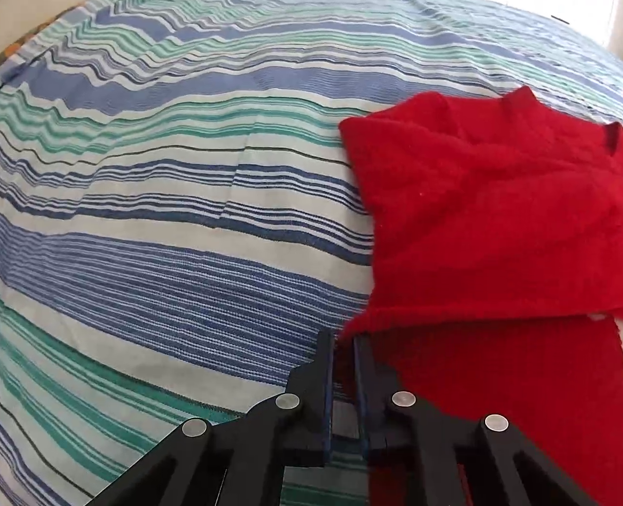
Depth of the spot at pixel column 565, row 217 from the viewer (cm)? 10.9
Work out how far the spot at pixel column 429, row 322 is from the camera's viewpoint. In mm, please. 98
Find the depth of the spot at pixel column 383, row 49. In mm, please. 271
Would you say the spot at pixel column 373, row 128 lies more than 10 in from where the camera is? No.
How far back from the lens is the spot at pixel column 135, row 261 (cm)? 13.6
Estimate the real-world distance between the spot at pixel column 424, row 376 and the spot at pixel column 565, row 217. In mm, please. 110
